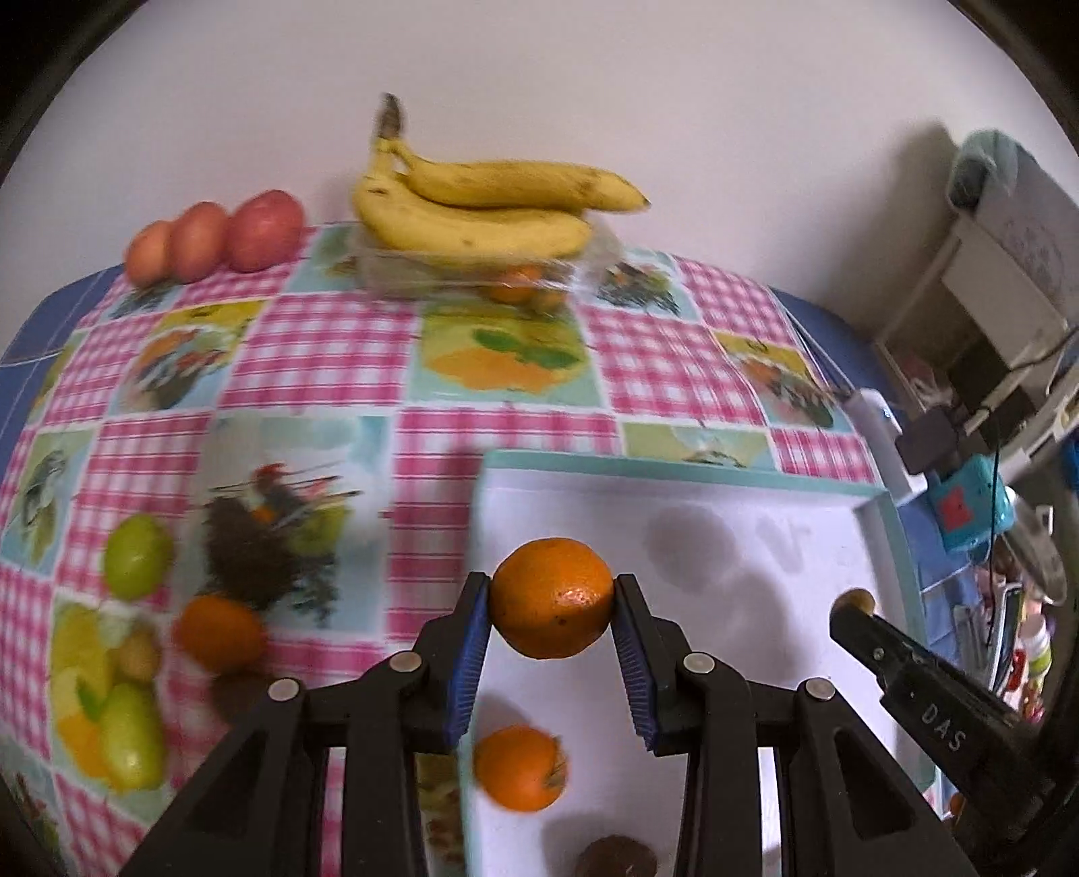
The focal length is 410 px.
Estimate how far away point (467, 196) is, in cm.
23.4
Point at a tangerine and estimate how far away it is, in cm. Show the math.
Position in the image: (552, 591)
Opposite edges: (489, 598), (613, 598)
Size in the image = 613 − 489 = 124 px
Physical size ≈ 3.2 cm
Depth = focal length × physical size / size in the image = 410 × 3.2 / 124 = 10.6 cm
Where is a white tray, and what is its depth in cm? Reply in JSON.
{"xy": [747, 558], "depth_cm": 21.2}
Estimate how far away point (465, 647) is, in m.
0.079
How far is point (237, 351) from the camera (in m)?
0.214
